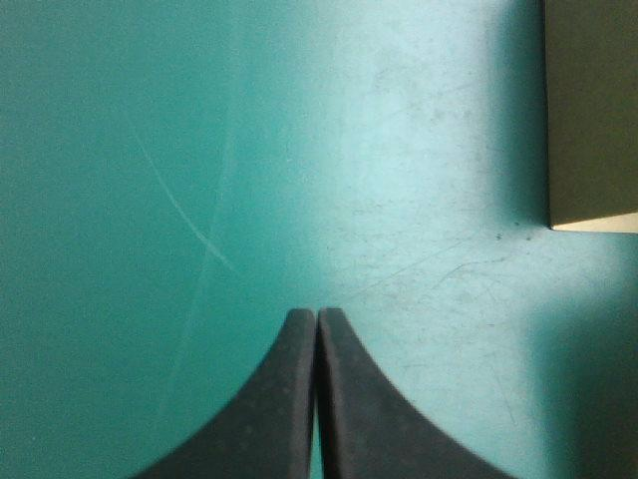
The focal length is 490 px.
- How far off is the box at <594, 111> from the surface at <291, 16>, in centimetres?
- 17.6 centimetres.
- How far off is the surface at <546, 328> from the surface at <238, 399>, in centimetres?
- 24.5 centimetres.
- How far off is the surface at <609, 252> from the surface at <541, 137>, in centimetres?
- 7.5 centimetres.
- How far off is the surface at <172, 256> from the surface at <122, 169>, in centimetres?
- 6.0 centimetres.
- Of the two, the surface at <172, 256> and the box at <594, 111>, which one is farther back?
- The surface at <172, 256>.
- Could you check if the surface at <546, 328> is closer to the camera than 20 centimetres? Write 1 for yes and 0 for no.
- 0
